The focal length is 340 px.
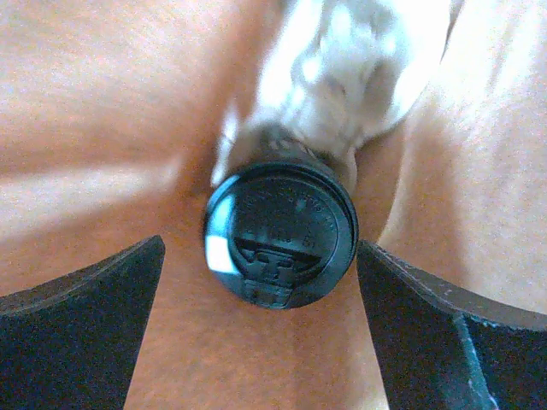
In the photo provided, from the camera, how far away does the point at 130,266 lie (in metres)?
0.116

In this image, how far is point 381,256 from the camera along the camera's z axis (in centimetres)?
12.0

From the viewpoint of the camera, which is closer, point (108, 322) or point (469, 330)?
point (469, 330)

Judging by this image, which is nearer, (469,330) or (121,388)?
(469,330)

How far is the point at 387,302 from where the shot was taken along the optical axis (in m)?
0.110

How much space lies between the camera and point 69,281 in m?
0.094

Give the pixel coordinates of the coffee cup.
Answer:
(280, 235)

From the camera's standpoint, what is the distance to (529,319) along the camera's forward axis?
0.065 metres

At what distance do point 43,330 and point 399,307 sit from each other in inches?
3.65

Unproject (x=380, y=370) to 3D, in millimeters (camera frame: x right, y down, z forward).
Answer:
(38, 57, 116)

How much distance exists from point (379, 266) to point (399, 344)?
28 mm

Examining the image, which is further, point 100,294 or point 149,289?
point 149,289

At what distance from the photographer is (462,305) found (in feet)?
0.254

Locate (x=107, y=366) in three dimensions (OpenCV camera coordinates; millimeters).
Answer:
(-50, 48, 100)

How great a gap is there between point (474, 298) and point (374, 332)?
4.8cm

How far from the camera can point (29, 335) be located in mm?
69

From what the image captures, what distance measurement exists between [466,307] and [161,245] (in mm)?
118

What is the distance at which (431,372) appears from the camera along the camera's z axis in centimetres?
8.0
